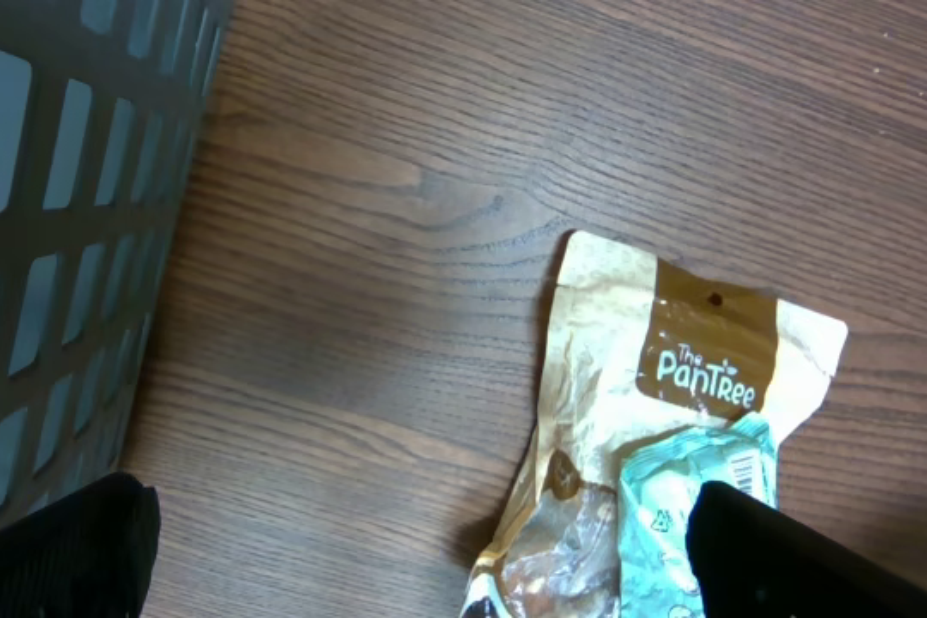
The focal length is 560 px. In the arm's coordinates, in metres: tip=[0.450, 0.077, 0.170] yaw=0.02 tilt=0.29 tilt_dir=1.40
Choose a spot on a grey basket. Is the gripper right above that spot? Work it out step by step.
Grey basket: pixel (36, 95)
Where the gripper would land: (392, 319)
Error right in the image ≈ -0.073 m
Error up in the image ≈ 0.072 m
Image right, in the arm's axes = (cos(yaw), sin(yaw)) = (cos(0.02), sin(0.02)) = (1.000, 0.020)
Image up, in the arm's axes = (-sin(yaw), cos(yaw)) = (-0.020, 1.000)
Move = error right × image right + error up × image up = -0.073 × (1.000, 0.020) + 0.072 × (-0.020, 1.000) = (-0.074, 0.071) m
Target = tip + move = (0.450, 0.077) + (-0.074, 0.071) = (0.376, 0.148) m
Length of the move = √((-0.074)² + 0.071²) = 0.103 m
Lined up (within 0.02 m)? 0.103 ≥ 0.02, so no
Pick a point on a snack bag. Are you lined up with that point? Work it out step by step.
Snack bag: pixel (680, 352)
Where the gripper would land: (392, 319)
Error right in the image ≈ 0.129 m
Error up in the image ≈ -0.010 m
Image right, in the arm's axes = (cos(yaw), sin(yaw)) = (cos(0.02), sin(0.02)) = (1.000, 0.020)
Image up, in the arm's axes = (-sin(yaw), cos(yaw)) = (-0.020, 1.000)
Move = error right × image right + error up × image up = 0.129 × (1.000, 0.020) + (-0.010) × (-0.020, 1.000) = (0.129, -0.007) m
Target = tip + move = (0.450, 0.077) + (0.129, -0.007) = (0.579, 0.070) m
Length of the move = √(0.129² + (-0.007)²) = 0.129 m
Lined up (within 0.02 m)? 0.129 ≥ 0.02, so no
